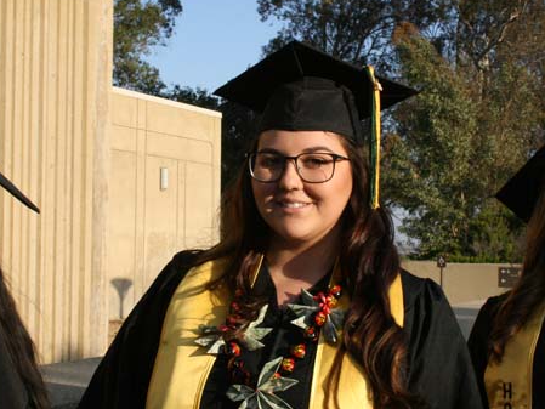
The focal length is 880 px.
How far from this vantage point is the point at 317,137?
96.2 inches

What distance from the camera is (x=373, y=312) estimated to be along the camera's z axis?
7.70 feet

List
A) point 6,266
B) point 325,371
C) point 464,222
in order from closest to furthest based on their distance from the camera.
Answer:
point 325,371 → point 6,266 → point 464,222

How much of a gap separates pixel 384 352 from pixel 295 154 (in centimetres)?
58

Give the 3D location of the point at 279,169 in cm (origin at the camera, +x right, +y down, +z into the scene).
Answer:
(2, -10, 240)

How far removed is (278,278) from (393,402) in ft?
1.70

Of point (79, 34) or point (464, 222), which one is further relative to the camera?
point (464, 222)

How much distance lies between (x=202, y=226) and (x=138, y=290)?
186 centimetres

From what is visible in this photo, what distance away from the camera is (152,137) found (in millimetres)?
14977

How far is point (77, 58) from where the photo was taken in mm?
9227

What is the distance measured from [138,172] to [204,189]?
6.00ft

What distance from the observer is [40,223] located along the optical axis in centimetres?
884

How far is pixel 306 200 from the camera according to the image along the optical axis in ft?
7.77

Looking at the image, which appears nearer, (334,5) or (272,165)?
(272,165)

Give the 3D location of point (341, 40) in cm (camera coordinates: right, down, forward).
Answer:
(274, -650, 3481)

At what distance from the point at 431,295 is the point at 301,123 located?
1.98 feet

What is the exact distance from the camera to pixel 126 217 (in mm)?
14414

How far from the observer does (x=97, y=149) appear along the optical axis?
31.6ft

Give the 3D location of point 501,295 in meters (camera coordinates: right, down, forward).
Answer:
(0.93, 0.37, 3.54)

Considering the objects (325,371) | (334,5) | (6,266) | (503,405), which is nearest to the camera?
(325,371)

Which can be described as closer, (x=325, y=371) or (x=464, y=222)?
(x=325, y=371)

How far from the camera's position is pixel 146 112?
14798mm

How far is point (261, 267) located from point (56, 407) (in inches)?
193
